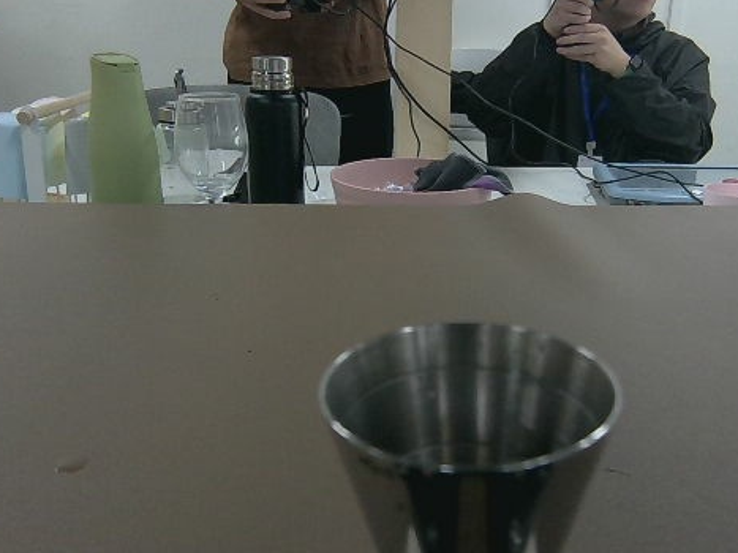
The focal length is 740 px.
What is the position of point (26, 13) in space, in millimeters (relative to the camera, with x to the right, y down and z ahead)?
(-1121, -862, 2425)

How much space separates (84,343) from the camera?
41.9 centimetres

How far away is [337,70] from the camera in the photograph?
1.605 m

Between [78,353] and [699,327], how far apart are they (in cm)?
35.7

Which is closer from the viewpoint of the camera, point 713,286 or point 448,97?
point 713,286

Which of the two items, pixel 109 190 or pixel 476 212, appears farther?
pixel 109 190

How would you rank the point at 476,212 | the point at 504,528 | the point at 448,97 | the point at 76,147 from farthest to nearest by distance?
the point at 448,97, the point at 76,147, the point at 476,212, the point at 504,528

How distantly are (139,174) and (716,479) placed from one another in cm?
62.1

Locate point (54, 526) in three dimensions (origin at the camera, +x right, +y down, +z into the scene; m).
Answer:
(-0.113, 0.090, 0.275)

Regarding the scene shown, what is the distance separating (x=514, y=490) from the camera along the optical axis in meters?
0.134

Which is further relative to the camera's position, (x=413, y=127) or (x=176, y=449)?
(x=413, y=127)

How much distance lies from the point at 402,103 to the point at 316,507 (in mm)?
1050

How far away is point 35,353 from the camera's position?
1.341 feet

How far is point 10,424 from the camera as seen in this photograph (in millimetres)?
341

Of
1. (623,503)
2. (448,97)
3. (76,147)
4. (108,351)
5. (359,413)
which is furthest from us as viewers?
(448,97)

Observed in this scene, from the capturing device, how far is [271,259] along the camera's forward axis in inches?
21.70

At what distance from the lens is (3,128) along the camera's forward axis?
2.669 ft

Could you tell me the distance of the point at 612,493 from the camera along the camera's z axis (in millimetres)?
288

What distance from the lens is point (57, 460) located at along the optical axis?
1.030 feet

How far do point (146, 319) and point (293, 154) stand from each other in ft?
1.611

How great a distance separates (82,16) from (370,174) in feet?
6.229

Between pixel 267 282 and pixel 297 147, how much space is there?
16.97 inches

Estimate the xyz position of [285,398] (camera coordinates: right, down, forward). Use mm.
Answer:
(-40, 59, 361)
